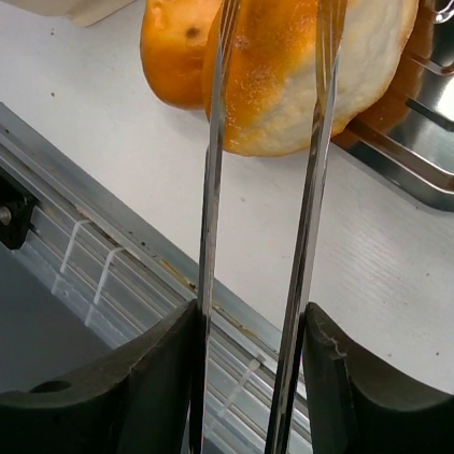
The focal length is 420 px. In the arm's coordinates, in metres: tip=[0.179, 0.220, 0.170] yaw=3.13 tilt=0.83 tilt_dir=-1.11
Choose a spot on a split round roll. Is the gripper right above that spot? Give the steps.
Split round roll: pixel (271, 85)
Where the gripper would land: (363, 254)
Error right in the image ≈ -0.019 m
Error up in the image ≈ 0.090 m
Image right, in the arm's axes = (cos(yaw), sin(yaw)) = (cos(3.13), sin(3.13)) = (-1.000, 0.012)
Image up, in the arm's axes = (-sin(yaw), cos(yaw)) = (-0.012, -1.000)
Move = error right * image right + error up * image up = -0.019 * (-1.000, 0.012) + 0.090 * (-0.012, -1.000) = (0.018, -0.090) m
Goal = tip + move = (0.179, 0.220) + (0.018, -0.090) = (0.197, 0.130) m
Distance to move = sqrt(0.018^2 + (-0.090)^2) = 0.092 m
Lined up (within 0.02 m)? 0.092 >= 0.02, so no
